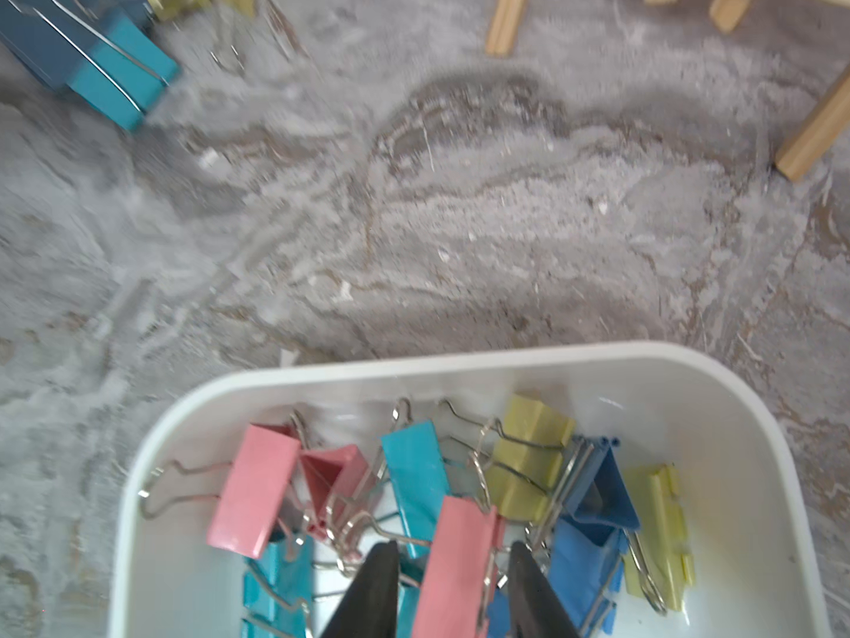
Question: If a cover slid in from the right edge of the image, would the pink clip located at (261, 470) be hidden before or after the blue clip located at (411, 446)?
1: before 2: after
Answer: 2

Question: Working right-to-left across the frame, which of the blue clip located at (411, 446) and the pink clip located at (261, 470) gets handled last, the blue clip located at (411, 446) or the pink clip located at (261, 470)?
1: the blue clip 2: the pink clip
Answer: 2

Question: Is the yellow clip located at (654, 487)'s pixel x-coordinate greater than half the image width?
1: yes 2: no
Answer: 1

